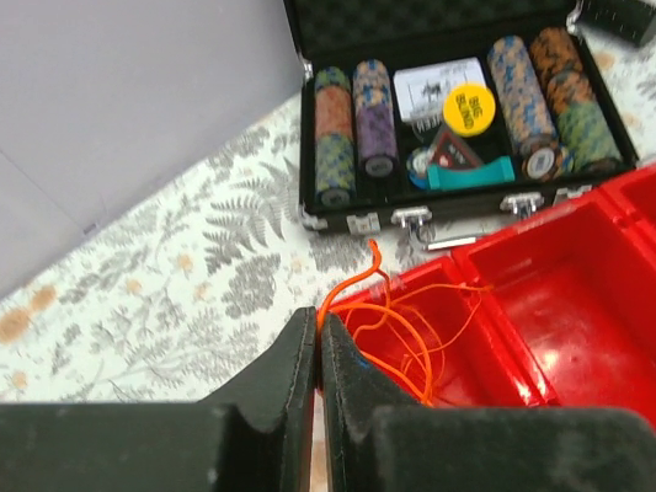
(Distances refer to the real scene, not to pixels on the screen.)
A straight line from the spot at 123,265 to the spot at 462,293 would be 35.6cm long.
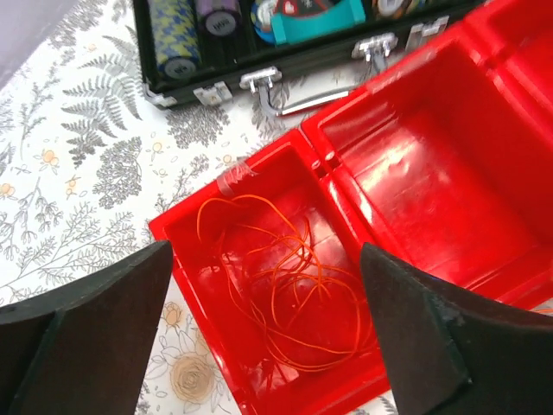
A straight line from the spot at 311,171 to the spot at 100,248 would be 22.1cm long.
